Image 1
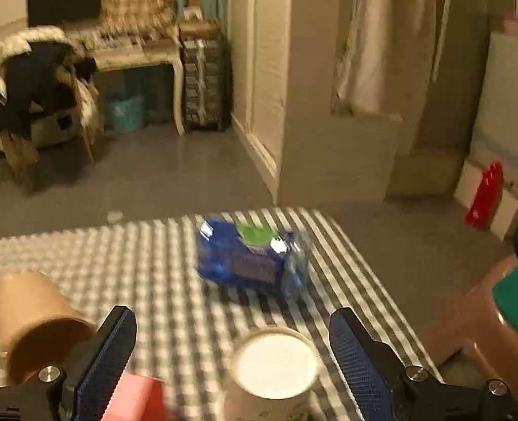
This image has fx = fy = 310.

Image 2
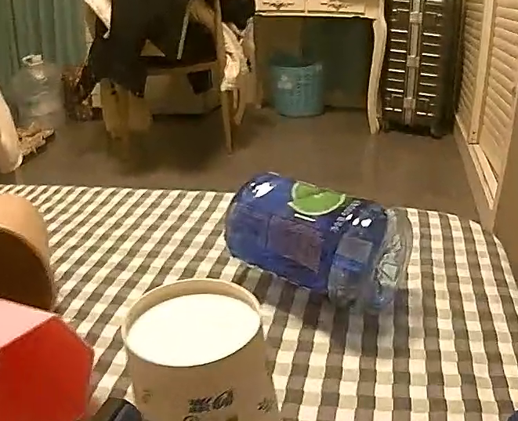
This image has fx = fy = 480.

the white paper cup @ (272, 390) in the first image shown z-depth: 15 cm
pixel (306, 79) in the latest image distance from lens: 252 cm
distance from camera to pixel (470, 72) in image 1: 131 cm
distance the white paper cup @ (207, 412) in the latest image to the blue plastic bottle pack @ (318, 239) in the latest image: 14 cm
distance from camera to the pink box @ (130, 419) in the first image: 14 cm
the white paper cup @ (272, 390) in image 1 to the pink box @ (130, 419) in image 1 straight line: 8 cm
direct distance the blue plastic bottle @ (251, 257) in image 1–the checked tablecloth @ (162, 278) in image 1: 11 cm
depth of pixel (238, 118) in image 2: 235 cm
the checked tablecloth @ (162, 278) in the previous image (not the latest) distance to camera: 33 cm
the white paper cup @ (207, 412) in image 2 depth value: 16 cm
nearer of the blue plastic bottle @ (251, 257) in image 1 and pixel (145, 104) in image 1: The blue plastic bottle @ (251, 257) in image 1
